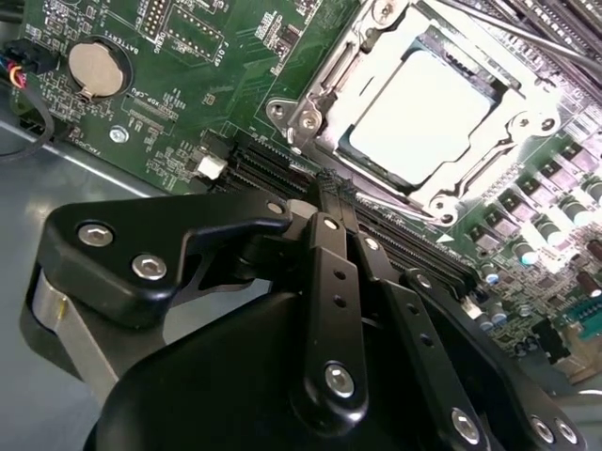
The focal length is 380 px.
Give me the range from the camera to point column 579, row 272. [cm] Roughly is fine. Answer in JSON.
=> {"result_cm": 19}
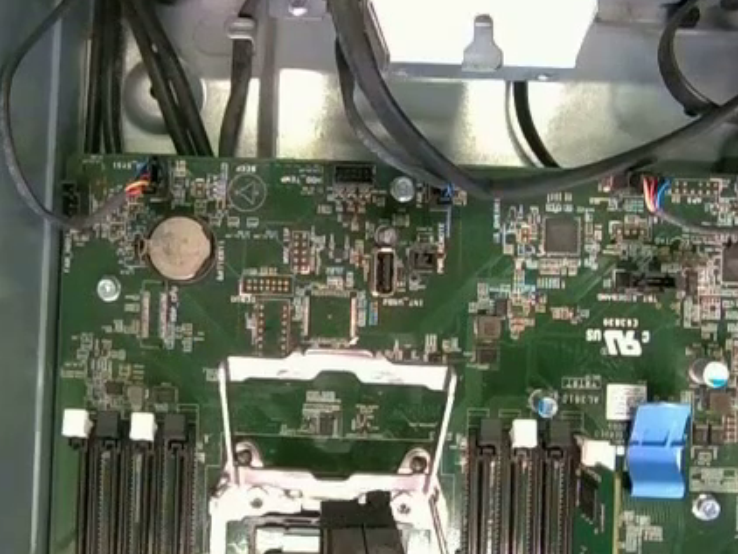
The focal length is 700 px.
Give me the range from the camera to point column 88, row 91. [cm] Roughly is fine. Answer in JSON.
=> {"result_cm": 23}
